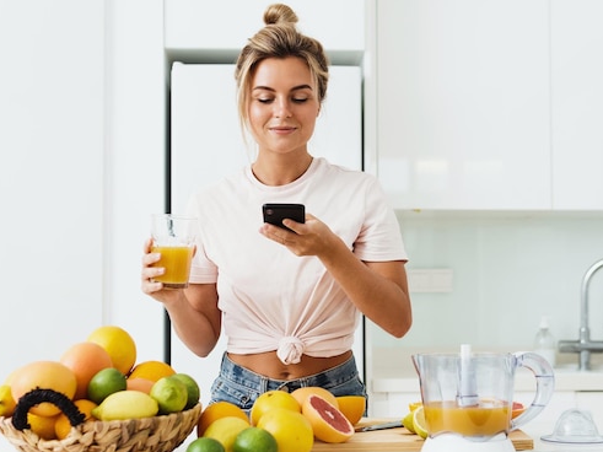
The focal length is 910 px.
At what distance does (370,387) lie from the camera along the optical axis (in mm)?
2747

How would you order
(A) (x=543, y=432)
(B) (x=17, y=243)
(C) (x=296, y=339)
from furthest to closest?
(B) (x=17, y=243)
(C) (x=296, y=339)
(A) (x=543, y=432)

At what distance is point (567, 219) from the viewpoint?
3365mm

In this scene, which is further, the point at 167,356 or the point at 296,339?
the point at 167,356

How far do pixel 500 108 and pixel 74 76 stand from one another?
1355 millimetres

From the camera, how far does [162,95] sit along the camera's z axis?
2778 mm

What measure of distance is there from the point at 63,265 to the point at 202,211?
926mm

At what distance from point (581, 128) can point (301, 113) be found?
4.85 feet

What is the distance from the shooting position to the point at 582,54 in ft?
9.97

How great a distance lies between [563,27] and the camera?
304 cm

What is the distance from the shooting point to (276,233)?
1.46 metres

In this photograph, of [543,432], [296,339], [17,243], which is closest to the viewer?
[543,432]

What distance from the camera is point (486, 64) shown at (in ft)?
9.83

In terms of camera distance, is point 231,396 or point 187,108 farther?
point 187,108

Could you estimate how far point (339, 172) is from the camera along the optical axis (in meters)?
1.99

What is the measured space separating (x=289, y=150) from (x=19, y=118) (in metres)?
1.23

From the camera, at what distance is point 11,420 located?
120 cm

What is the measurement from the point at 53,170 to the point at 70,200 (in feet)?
0.35

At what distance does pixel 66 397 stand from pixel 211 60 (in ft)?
6.35

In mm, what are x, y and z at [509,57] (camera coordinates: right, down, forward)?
(686, -558, 3005)

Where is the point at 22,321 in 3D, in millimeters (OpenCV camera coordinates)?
(-825, 282, 2727)

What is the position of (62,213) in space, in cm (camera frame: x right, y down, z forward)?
(-72, -4, 275)
